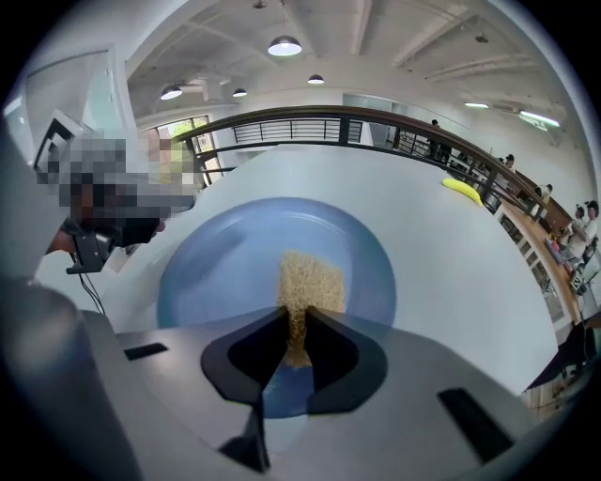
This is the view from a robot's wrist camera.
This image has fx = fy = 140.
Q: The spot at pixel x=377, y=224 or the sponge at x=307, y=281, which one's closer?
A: the sponge at x=307, y=281
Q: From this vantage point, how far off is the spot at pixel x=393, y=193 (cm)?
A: ~31.5 centimetres
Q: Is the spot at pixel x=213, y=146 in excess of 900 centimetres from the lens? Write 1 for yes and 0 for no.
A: 0
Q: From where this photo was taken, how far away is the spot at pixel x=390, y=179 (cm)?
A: ~38.4 centimetres
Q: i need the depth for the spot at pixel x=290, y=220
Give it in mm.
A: ~215 millimetres
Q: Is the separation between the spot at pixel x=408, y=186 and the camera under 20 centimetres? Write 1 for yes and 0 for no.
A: 0
